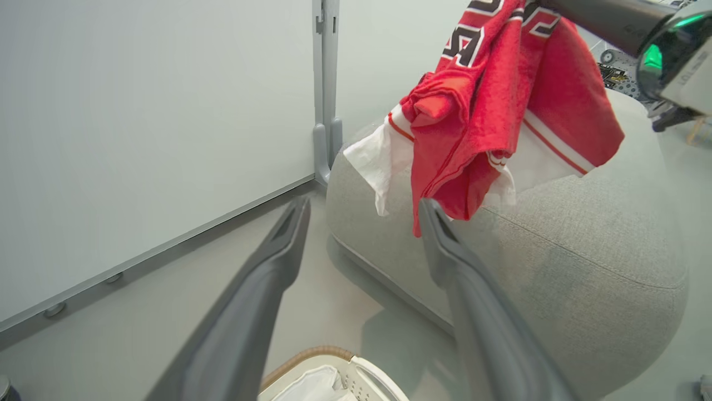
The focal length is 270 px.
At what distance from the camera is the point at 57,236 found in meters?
0.440

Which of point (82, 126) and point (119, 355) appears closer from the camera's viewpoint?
point (82, 126)

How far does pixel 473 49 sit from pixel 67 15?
52.3cm

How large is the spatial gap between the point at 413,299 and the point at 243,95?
0.555 metres

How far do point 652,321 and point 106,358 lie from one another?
83.8 cm

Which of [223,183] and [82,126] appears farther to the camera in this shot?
[223,183]

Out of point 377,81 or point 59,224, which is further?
point 377,81

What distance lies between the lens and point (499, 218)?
1.214ft

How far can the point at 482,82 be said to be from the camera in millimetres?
183

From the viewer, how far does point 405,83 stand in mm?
1001

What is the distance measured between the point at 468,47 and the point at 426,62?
0.956m

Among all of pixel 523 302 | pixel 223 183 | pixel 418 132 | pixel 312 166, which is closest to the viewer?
pixel 418 132

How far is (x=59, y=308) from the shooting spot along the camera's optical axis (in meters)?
0.521

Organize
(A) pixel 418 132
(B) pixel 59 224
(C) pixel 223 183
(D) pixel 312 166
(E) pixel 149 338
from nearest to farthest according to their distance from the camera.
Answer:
(A) pixel 418 132 < (B) pixel 59 224 < (E) pixel 149 338 < (C) pixel 223 183 < (D) pixel 312 166

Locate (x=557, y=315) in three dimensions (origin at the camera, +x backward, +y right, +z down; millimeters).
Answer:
(-335, 257, 161)

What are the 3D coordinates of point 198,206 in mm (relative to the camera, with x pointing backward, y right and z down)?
(-622, -369, 40)

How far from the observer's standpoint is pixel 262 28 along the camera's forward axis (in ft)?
1.818

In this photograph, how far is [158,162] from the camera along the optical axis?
51.7 cm

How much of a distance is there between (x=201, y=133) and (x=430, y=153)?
518 mm

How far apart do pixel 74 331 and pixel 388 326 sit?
0.630 meters

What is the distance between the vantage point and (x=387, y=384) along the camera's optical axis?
334mm

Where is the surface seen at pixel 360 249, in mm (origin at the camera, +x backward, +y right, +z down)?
(-549, 8, 121)

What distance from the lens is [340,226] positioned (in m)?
0.569
